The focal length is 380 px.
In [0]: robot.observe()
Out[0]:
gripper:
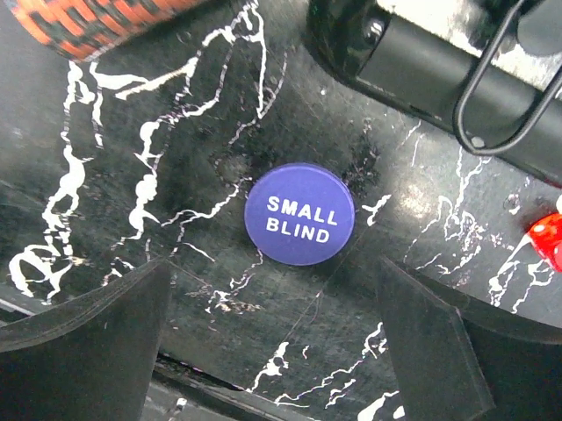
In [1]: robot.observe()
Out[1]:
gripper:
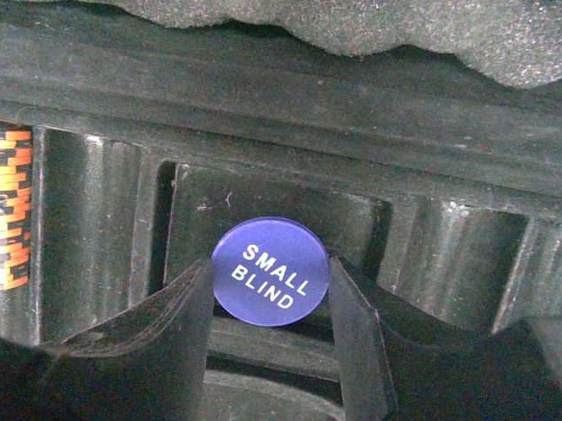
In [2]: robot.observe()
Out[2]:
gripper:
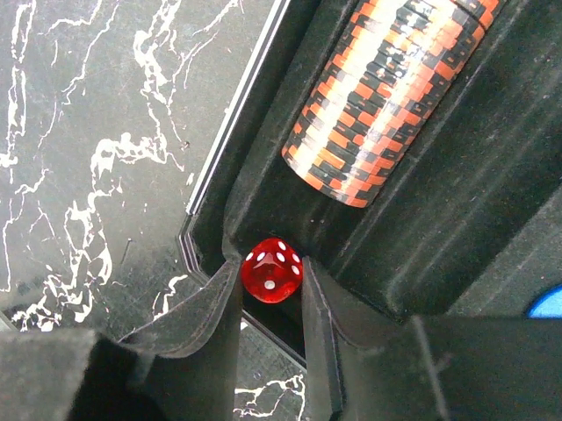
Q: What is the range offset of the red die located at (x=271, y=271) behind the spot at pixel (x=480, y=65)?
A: 0.024 meters
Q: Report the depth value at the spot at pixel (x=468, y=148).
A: 0.140 meters
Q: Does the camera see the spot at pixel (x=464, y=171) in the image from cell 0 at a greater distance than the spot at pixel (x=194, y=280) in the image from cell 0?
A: No
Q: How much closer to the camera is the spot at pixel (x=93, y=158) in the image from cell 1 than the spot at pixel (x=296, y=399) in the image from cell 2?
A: 0.049 meters
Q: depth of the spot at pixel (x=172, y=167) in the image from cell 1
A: 0.162 meters
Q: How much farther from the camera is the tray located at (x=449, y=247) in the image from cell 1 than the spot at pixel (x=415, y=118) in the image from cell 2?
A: 0.042 meters
